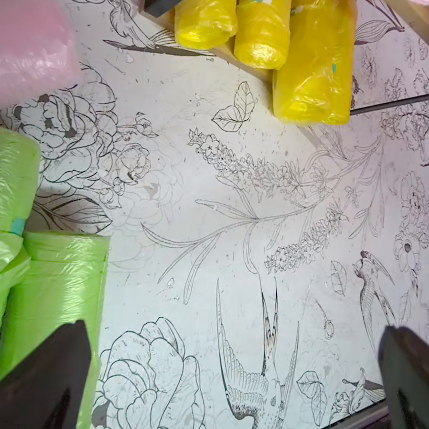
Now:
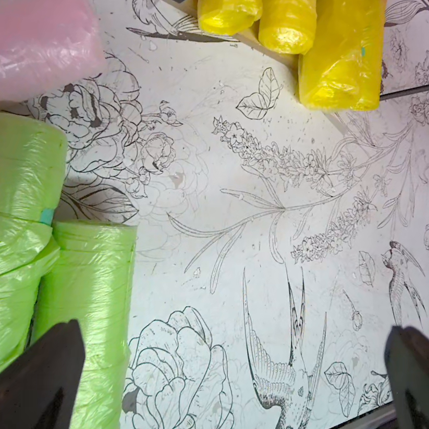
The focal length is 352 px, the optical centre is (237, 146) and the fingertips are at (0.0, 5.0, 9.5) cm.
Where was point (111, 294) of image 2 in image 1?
[82, 305]
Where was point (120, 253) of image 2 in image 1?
[92, 263]
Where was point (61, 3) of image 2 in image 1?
[38, 15]
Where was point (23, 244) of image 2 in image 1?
out of view
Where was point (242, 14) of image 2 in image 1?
[218, 30]
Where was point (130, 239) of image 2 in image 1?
[103, 249]
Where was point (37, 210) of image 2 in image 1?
[8, 220]
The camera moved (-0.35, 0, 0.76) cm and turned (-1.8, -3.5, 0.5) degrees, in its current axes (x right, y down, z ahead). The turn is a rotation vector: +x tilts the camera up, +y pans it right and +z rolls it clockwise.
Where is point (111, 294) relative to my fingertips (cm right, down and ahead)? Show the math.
In image 1: (82, 305)
Lens distortion: small
Corrected for the turn = (82, 305) rotated by (1.8, 3.5, -0.5) degrees = (110, 289)
Shift in y = 289 - 294 = -5 px, too small to triangulate
Estimated depth ~ 20.5 cm
Right of the camera ~ -7.4 cm
Down from the camera ~ 8.1 cm
Offset = (right, down, depth) - fingertips = (-7.4, 8.1, 20.5) - (0.0, 5.0, 9.5) = (-7.4, 3.1, 11.0) cm
Would the fingertips close on that exact spot? no
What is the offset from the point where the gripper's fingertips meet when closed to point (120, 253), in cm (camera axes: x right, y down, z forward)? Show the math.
In image 1: (92, 263)
Lens distortion: small
Corrected for the turn = (92, 263) rotated by (1.8, 3.5, -0.5) degrees = (119, 249)
Shift in y = 249 - 253 = -4 px, too small to triangulate
Estimated depth ~ 21.1 cm
Right of the camera ~ -7.0 cm
Down from the camera ~ 6.0 cm
Offset = (right, down, depth) - fingertips = (-7.0, 6.0, 21.1) - (0.0, 5.0, 9.5) = (-7.0, 1.0, 11.6) cm
Would the fingertips close on that exact spot? no
